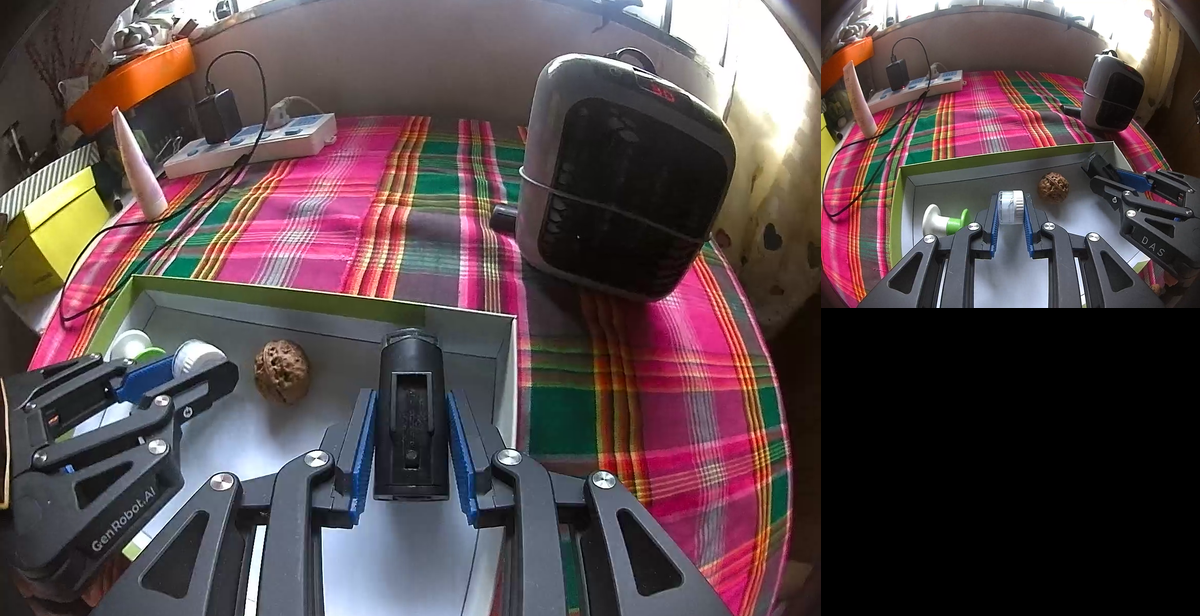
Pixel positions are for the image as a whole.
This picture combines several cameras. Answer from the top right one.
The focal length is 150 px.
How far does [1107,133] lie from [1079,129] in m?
0.07

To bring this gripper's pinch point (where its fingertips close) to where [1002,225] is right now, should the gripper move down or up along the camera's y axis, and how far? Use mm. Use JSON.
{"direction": "down", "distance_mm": 22}

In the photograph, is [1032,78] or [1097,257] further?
[1032,78]

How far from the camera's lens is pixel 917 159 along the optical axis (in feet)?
0.50

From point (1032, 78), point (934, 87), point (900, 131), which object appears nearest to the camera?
point (900, 131)

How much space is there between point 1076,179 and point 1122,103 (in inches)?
6.15

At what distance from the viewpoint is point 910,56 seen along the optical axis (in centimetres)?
28.6

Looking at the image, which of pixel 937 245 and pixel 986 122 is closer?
pixel 937 245

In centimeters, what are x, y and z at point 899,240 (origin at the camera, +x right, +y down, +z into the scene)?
(-8.6, 6.2, 7.5)

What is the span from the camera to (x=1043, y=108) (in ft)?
0.80

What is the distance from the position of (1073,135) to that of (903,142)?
0.25 metres

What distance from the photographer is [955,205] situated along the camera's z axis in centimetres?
12.5

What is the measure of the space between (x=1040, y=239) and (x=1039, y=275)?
5.6 cm

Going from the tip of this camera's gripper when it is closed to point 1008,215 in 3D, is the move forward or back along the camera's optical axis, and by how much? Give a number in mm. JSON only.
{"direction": "back", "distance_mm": 31}

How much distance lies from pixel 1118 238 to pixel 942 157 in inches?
8.75

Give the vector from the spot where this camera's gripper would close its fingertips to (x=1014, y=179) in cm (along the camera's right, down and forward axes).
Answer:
(0.5, -1.6, 1.7)

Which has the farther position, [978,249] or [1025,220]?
[1025,220]

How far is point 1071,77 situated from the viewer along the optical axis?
1.375ft

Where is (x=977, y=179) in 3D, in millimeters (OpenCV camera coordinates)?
(-33, 18, 143)

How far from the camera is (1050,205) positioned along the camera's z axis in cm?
13.4

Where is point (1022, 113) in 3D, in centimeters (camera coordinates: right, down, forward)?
(1.8, -7.5, 22.0)

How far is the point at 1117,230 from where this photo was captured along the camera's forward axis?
11.8cm

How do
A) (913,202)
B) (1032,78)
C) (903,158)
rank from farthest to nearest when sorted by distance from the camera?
1. (1032,78)
2. (903,158)
3. (913,202)

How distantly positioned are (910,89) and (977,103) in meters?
0.16

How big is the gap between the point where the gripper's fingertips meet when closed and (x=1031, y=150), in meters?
0.05

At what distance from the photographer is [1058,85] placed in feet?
1.10

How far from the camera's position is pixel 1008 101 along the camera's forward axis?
249 mm
